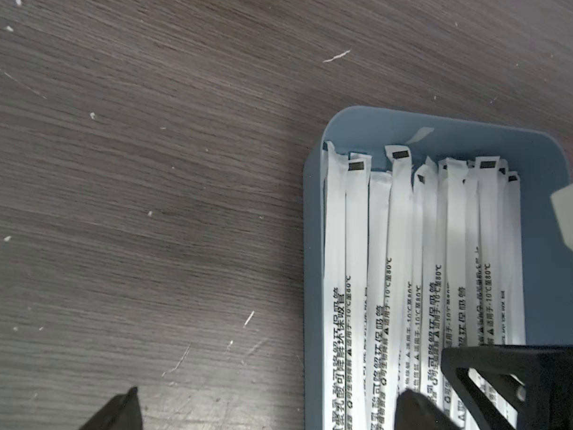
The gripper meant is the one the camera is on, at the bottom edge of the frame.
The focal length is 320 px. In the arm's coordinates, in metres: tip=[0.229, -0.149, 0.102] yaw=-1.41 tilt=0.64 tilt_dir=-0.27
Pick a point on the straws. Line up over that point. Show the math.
Straws: at (403, 256)
Going straight down, the gripper lands at: (212, 346)
Gap right in the picture ≈ 0.122 m
Gap up in the picture ≈ 0.049 m
Picture right, in the arm's axes = (cos(yaw), sin(yaw)) = (cos(-1.41), sin(-1.41)) = (0.160, -0.987)
Picture up, in the arm's axes = (-sin(yaw), cos(yaw)) = (0.987, 0.160)
Move = gap right · picture right + gap up · picture up = 0.122 · (0.160, -0.987) + 0.049 · (0.987, 0.160) = (0.068, -0.113) m
Target = tip + move = (0.229, -0.149) + (0.068, -0.113) = (0.297, -0.262) m
Length of the move = √(0.068² + (-0.113)²) = 0.132 m
Lined up already (within 0.02 m)? 0.132 ≥ 0.02, so no
